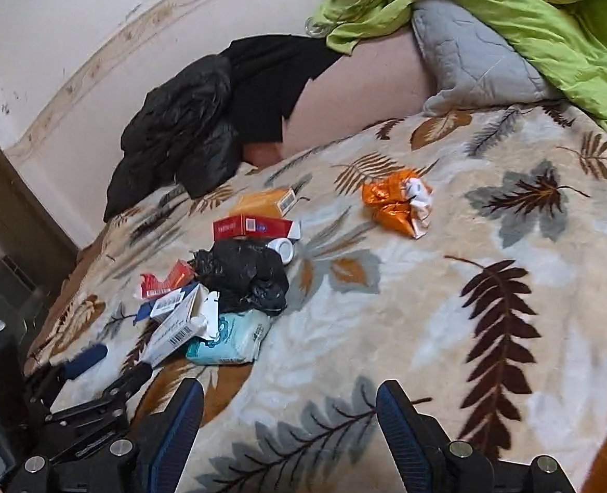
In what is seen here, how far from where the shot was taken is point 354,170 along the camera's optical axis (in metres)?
0.472

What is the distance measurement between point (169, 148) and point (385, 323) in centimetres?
65.3

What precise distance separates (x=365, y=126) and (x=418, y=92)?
151mm

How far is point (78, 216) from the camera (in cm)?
110.7

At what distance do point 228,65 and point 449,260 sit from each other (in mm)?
701

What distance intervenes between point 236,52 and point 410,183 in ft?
2.361

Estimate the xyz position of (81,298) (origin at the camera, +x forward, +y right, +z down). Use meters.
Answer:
(0.535, -0.454, 0.089)

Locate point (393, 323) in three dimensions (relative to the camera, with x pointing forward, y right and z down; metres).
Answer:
(0.230, 0.068, 0.057)

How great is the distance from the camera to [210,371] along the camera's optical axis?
26.7 centimetres

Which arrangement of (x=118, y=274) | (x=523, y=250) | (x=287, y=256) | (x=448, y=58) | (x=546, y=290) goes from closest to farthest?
(x=546, y=290) < (x=523, y=250) < (x=287, y=256) < (x=448, y=58) < (x=118, y=274)

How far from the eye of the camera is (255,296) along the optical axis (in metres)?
0.286

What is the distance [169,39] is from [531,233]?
1.039 metres

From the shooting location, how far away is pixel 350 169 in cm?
48.5

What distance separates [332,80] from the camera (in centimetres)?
64.2

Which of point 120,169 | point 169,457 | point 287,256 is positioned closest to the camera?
point 169,457

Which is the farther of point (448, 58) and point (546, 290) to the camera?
point (448, 58)

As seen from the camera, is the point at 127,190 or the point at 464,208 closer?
the point at 464,208

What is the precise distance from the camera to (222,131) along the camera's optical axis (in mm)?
670

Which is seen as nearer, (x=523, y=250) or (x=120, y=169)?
(x=523, y=250)

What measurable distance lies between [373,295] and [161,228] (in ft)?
1.683

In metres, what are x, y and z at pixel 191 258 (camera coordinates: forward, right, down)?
(0.469, -0.171, 0.015)

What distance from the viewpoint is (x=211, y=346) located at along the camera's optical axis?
10.42 inches

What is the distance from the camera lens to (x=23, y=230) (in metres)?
0.864
